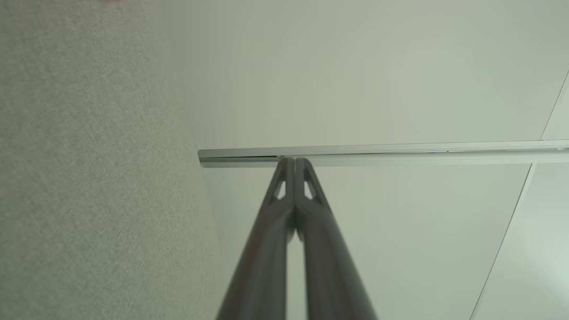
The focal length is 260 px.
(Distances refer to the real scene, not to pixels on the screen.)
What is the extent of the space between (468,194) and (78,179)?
3.098ft

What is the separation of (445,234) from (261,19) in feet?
2.904

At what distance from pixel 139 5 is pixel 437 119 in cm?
70.6

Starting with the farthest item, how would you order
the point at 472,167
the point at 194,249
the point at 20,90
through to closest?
the point at 472,167
the point at 194,249
the point at 20,90

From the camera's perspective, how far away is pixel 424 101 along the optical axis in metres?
0.658

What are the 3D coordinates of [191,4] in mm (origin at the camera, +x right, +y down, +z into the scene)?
(-211, -353, 579)

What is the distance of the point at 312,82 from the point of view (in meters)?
0.655

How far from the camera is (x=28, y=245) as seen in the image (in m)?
0.154

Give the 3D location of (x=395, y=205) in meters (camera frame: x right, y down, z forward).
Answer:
(0.360, 0.147, 0.824)

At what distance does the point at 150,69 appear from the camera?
0.286 meters

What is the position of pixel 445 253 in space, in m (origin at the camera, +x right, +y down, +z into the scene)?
(0.579, 0.338, 0.898)

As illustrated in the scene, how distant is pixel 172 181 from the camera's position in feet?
1.070

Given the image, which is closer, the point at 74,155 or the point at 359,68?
the point at 74,155

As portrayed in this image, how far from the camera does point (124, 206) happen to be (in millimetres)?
236

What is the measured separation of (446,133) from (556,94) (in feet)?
0.971

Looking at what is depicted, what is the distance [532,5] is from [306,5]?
20.81 inches

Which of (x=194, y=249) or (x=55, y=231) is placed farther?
(x=194, y=249)

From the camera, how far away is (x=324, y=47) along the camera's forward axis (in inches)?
24.19

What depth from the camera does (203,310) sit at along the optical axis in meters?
0.405

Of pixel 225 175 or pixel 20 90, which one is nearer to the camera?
pixel 20 90

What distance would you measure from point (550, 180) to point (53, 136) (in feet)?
3.700

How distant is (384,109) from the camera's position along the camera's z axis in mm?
678

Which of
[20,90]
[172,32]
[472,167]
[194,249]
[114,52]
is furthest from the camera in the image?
[472,167]
